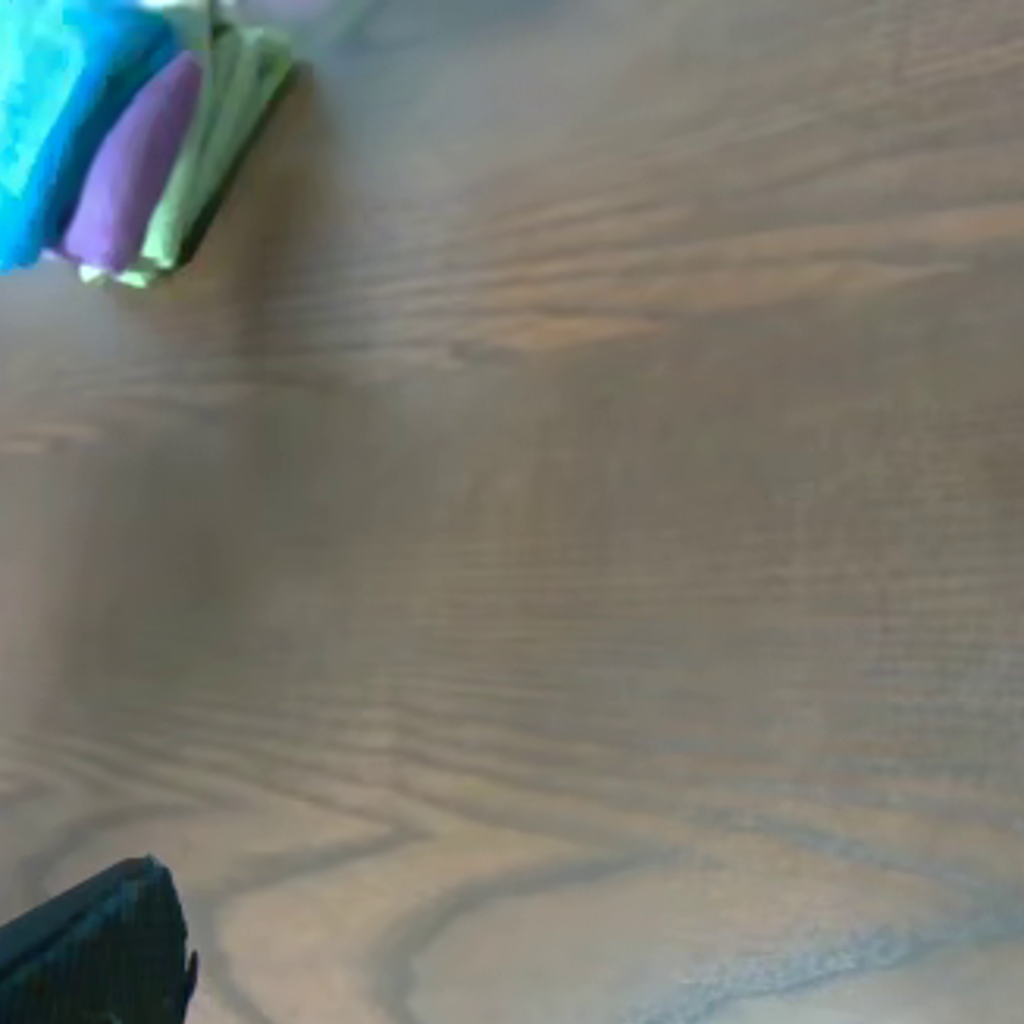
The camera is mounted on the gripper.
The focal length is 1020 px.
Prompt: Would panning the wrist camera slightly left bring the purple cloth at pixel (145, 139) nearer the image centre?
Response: yes

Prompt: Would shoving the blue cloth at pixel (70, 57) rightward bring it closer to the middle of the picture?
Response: yes

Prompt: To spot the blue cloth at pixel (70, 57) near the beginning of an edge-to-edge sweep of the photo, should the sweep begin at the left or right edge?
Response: left

